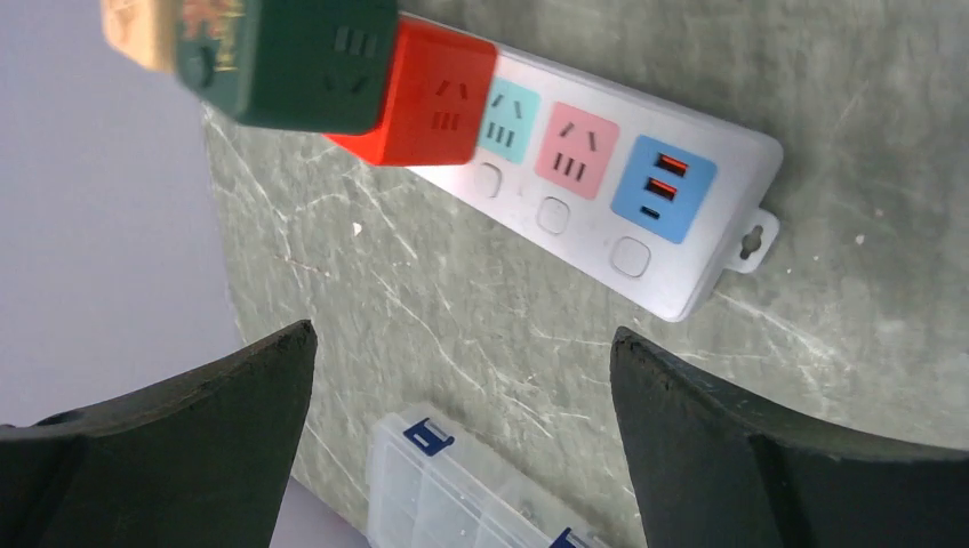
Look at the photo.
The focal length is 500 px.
Suppose a calibration error shifted a marker from the white power strip to the green cube adapter. In which direction is the shift, right or left?
left
To wedge a folded napkin into the gap between the green cube adapter and the white power strip, which side of the white power strip should it go against, from the camera's view: right or left?
left
When handing tools across in bottom-to-top image order, which of the green cube adapter or the white power strip passes over last?
the green cube adapter
